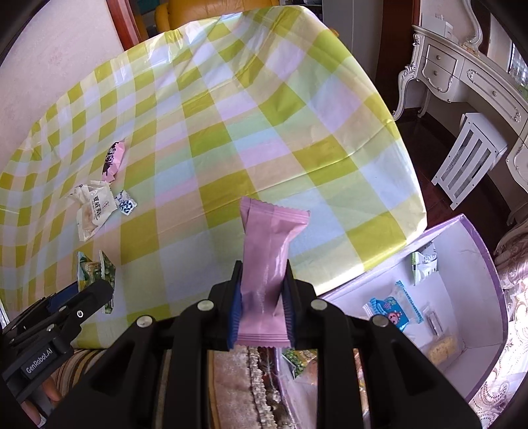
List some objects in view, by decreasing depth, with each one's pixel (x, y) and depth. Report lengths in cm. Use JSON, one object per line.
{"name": "green and white packet", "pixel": [424, 260], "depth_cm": 23.7}
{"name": "white snack packet", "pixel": [96, 198], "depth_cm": 21.1}
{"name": "blue snack packet", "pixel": [399, 307], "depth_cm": 20.7}

